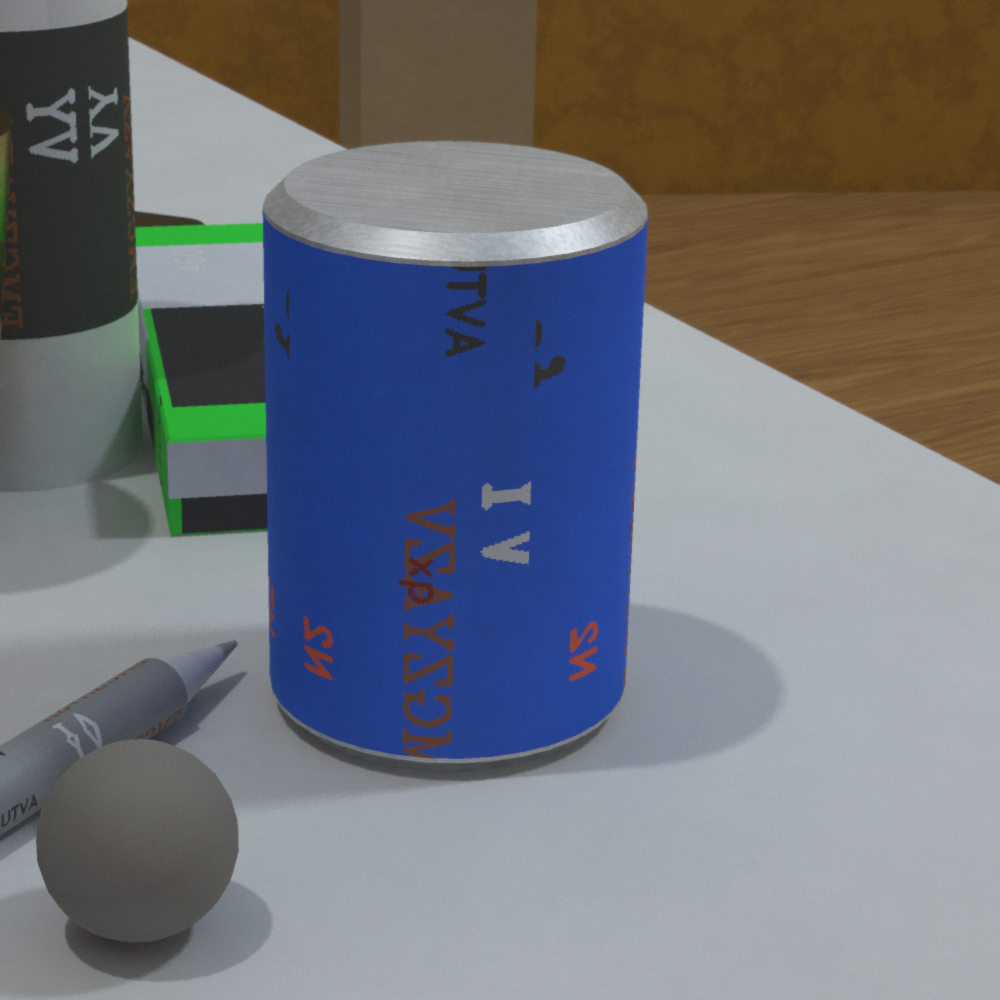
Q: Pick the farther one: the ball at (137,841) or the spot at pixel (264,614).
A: It's the spot at pixel (264,614).
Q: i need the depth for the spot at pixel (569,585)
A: Estimated at 46.5 cm.
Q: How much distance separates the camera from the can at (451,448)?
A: It's roughly 44.5 cm from the lens.
